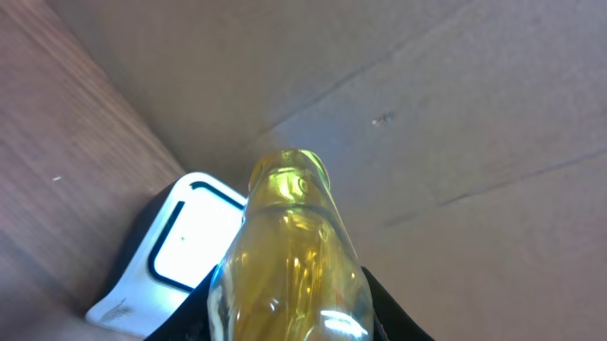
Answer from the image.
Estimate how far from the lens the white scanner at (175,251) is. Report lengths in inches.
It's 9.4 in away.
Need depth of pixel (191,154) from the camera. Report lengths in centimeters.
Roughly 36.8 cm from the viewpoint.
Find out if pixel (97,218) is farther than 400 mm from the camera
no
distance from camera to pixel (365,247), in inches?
It's roughly 13.4 in from the lens.
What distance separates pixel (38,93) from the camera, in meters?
0.276 m, roughly.
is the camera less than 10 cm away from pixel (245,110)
no
